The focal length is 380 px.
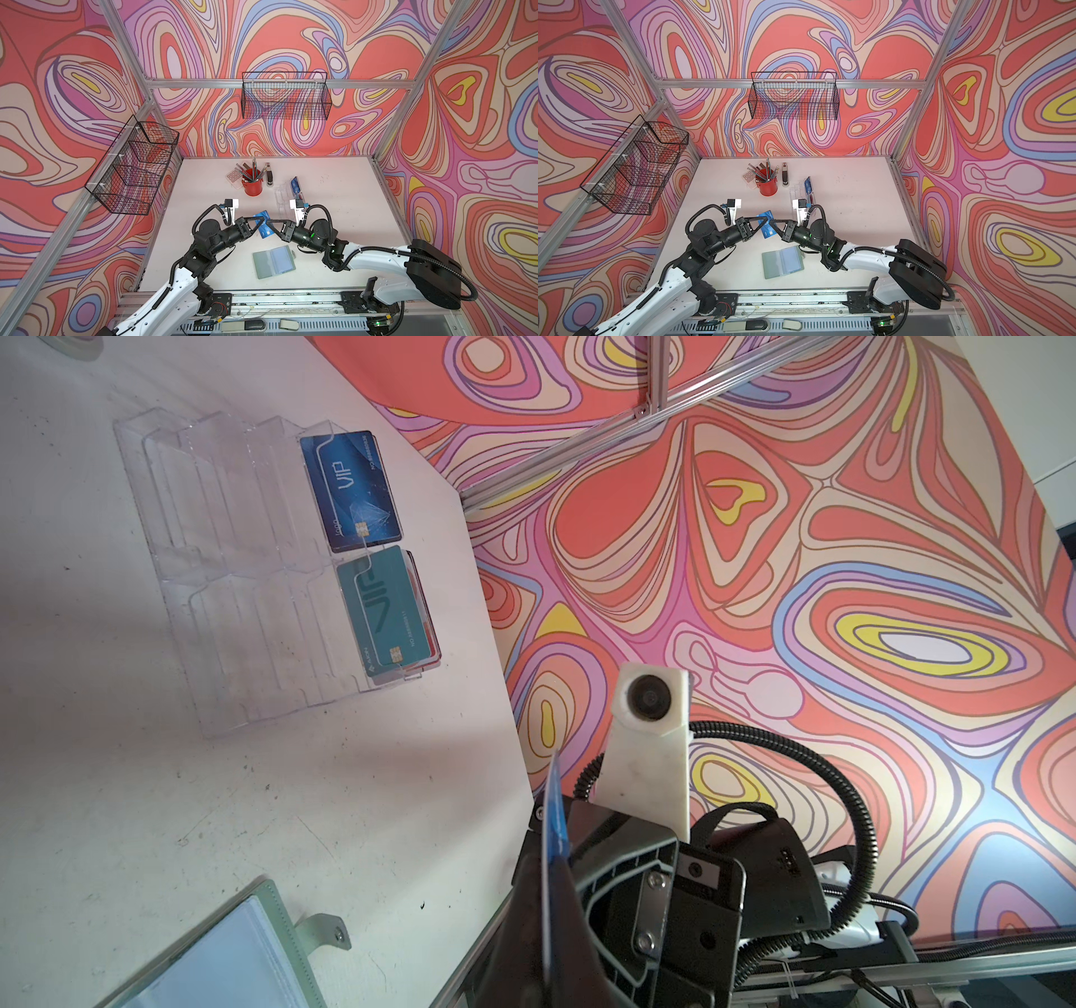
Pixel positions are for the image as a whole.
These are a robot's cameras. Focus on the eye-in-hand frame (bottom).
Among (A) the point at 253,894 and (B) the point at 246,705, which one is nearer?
(A) the point at 253,894

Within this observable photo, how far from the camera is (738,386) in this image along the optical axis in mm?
749

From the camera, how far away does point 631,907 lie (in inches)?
5.86

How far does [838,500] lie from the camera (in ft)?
2.237

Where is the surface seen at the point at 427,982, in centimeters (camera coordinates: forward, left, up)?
(35.7, 10.9, -28.0)

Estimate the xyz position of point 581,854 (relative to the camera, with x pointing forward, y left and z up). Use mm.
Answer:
(124, -14, -58)

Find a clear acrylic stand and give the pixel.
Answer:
(232, 568)

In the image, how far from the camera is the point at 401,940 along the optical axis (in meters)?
0.342

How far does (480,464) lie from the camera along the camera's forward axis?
80.0 centimetres

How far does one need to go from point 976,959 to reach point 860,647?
1.554 ft

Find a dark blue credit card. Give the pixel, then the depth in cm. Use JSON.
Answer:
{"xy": [353, 491], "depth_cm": 30.5}

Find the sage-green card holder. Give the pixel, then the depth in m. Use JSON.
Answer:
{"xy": [222, 957], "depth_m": 0.217}

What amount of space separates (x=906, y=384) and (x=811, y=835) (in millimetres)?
767

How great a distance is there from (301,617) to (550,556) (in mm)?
585

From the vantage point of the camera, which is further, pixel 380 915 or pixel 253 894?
pixel 380 915

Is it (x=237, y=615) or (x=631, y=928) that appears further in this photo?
(x=237, y=615)

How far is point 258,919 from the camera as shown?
0.787ft

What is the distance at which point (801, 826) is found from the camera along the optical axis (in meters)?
0.667

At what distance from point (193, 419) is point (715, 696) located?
0.775 meters

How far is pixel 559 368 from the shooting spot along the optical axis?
25.60 inches
